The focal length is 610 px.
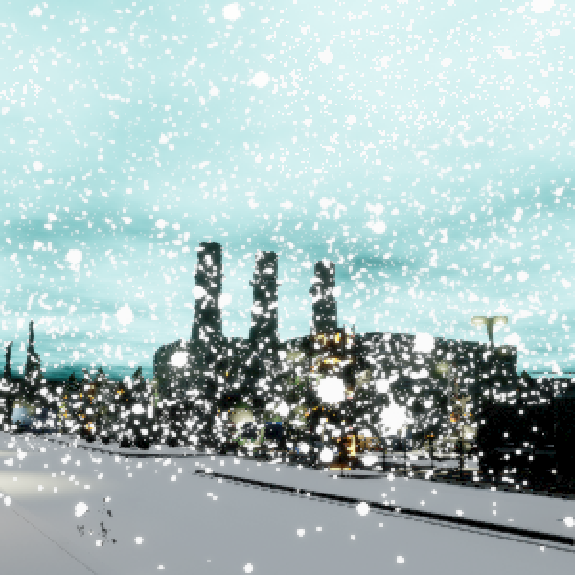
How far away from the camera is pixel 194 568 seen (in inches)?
432

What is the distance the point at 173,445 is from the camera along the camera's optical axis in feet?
221

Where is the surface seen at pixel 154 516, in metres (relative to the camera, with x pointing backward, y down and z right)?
(-17.07, 6.80, -3.96)

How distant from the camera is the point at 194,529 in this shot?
49.7 feet

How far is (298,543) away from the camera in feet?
45.9

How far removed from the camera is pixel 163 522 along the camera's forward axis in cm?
1612

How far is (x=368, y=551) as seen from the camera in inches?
532

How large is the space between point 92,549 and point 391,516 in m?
10.4

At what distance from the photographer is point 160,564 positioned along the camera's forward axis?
11.2 meters

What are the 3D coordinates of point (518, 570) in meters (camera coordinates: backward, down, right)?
(-12.29, 5.77, 4.62)

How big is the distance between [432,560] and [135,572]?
6340mm

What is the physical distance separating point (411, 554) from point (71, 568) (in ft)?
24.7

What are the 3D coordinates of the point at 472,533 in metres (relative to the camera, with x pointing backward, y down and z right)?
(-16.58, 6.80, 4.97)

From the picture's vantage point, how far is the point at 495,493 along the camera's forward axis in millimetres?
27197

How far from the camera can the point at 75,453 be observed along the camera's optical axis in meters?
49.9
